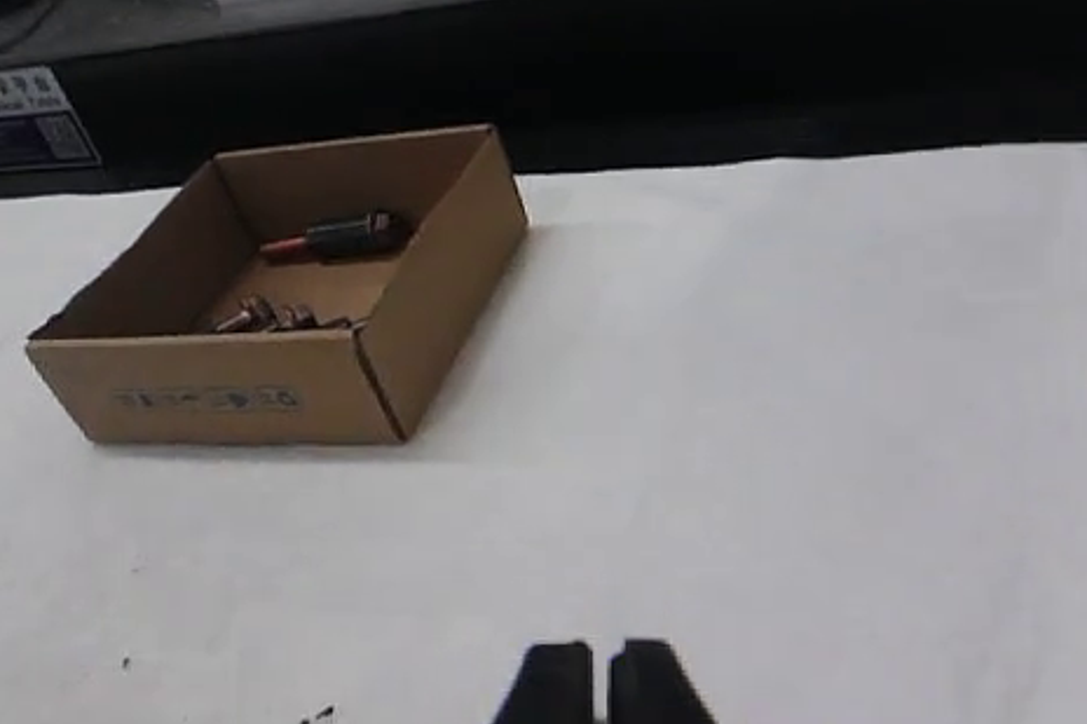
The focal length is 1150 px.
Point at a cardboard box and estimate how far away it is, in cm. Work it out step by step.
Position in the image: (127, 357)
Edge pixels: (43, 325), (500, 277)
Apparent size = √((500 - 43)² + (325 - 277)²) = 460 px
Real size ≈ 18.1 cm
Distance = focal length × real size / apparent size = 1150 × 18.1 / 460 = 45.2 cm
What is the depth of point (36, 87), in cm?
74.9
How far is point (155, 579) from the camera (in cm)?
40.2
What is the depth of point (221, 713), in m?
0.348
